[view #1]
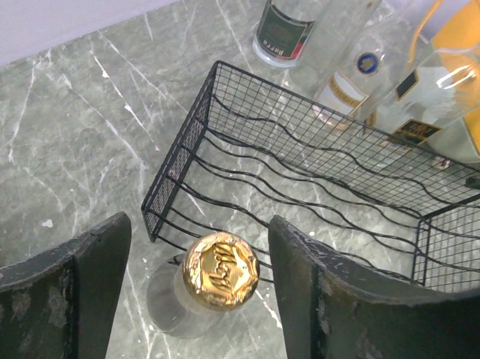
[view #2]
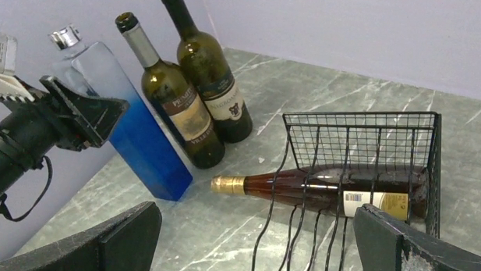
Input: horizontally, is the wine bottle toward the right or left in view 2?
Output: left
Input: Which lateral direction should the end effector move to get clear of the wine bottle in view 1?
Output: left
